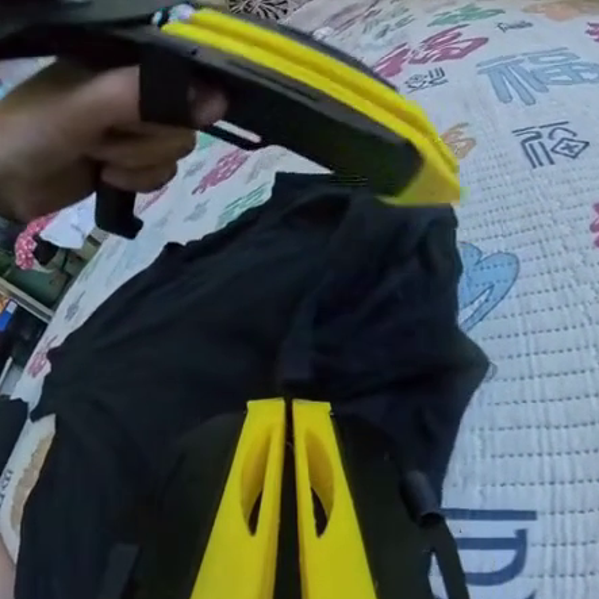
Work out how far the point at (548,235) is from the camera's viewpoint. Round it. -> ~23 centimeters
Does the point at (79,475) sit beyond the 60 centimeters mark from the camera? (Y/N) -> N
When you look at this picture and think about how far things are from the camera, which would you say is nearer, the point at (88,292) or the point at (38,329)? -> the point at (88,292)
